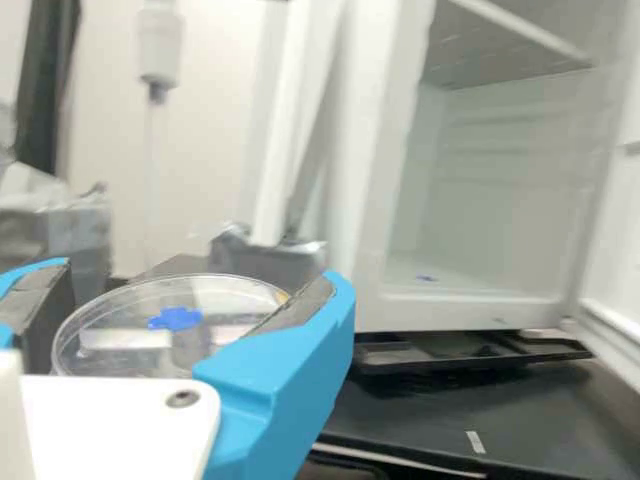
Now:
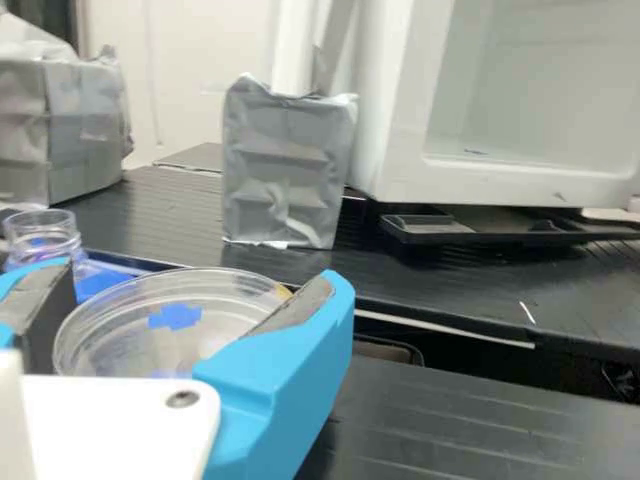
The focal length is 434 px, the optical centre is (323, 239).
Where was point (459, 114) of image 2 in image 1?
[413, 235]
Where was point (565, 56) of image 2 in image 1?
[496, 195]
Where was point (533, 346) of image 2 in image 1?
[485, 476]
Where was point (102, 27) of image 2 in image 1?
[84, 141]
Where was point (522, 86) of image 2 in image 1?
[464, 216]
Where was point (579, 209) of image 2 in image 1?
[518, 330]
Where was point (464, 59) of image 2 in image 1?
[414, 190]
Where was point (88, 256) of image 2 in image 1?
hidden
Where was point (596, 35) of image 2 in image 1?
[519, 181]
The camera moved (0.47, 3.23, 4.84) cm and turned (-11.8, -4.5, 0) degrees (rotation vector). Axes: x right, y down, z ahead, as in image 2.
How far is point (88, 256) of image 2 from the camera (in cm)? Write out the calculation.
Same point in image 1: hidden, so can't triangulate
Depth: about 30.6 cm
